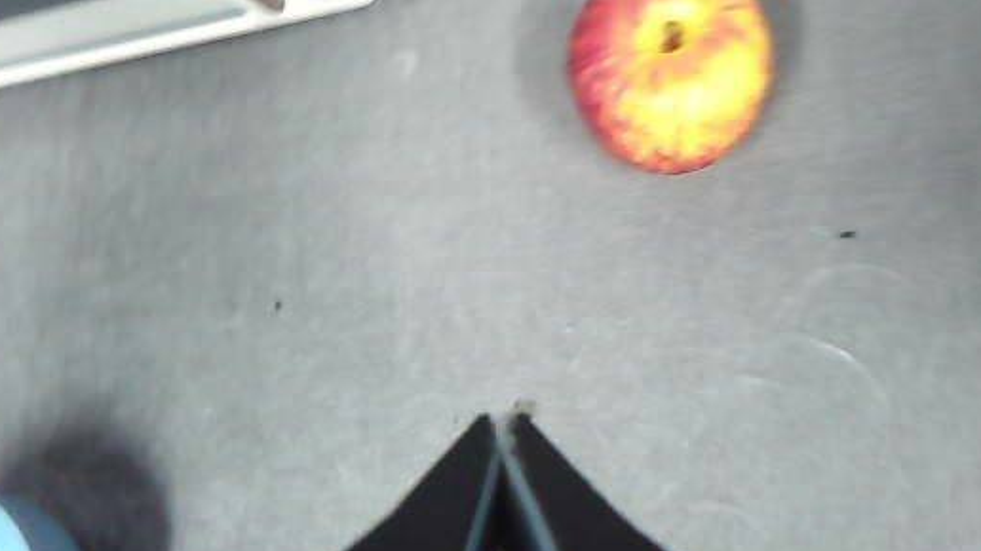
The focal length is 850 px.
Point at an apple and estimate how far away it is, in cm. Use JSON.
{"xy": [672, 65], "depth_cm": 29.8}
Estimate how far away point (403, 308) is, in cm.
37.9
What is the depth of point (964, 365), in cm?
30.5
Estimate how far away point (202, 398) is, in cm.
40.2
